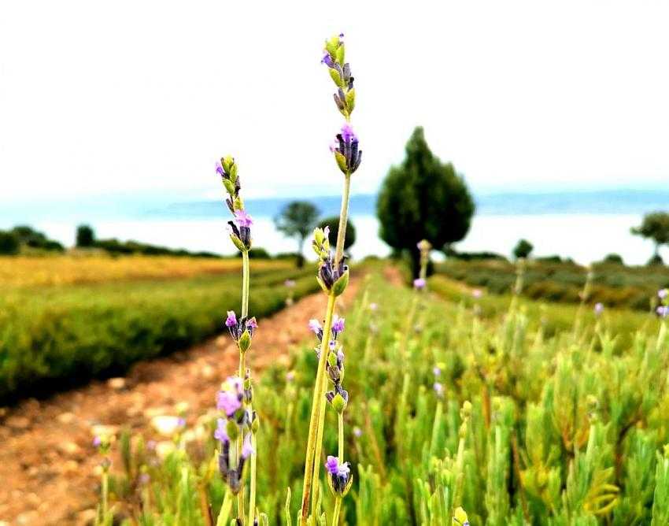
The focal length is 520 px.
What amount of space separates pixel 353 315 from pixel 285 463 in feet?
8.92

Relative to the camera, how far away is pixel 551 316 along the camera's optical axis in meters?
9.62

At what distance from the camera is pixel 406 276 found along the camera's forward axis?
3222 cm

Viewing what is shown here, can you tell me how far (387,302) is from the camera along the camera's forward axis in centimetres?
1015

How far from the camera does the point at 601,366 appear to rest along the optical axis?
2475 millimetres

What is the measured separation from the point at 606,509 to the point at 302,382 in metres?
2.06

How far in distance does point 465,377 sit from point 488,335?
0.81 m

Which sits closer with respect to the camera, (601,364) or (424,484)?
(424,484)

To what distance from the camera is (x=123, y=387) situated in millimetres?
6438

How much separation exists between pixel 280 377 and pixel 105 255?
39.2 meters

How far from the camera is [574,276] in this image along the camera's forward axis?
22203 mm

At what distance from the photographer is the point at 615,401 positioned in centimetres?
185

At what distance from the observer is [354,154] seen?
2.50 ft

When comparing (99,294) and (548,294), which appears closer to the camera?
(99,294)

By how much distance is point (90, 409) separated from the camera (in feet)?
18.3

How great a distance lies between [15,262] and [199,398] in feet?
71.3

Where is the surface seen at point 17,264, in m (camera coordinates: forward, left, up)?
(22.45, 13.56, -0.08)

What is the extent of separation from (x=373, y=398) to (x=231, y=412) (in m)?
1.81

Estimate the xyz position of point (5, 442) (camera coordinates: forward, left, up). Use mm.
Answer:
(4633, 2901, -1588)

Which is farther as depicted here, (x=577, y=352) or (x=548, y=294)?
(x=548, y=294)

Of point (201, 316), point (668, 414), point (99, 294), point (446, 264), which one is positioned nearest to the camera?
point (668, 414)

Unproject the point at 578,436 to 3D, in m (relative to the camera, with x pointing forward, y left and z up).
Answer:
(1.68, -0.78, -0.56)

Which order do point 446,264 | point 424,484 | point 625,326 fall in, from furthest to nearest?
point 446,264, point 625,326, point 424,484
